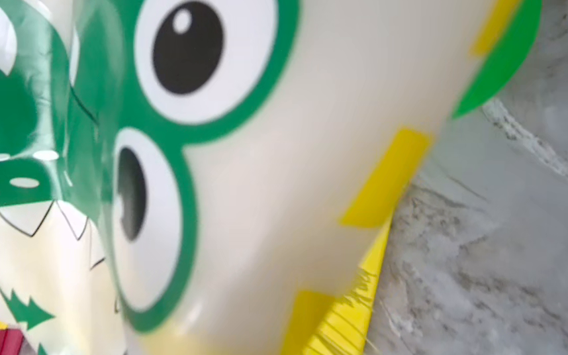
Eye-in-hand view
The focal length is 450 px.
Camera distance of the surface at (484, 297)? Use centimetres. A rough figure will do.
approximately 34 centimetres
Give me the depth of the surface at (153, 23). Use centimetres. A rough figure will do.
approximately 6 centimetres
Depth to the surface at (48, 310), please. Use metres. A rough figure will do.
approximately 0.13 metres
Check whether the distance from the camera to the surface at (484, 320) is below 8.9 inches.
no
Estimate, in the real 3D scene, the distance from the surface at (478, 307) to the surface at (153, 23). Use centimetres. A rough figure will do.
approximately 32 centimetres
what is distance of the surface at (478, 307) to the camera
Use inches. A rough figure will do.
approximately 13 inches
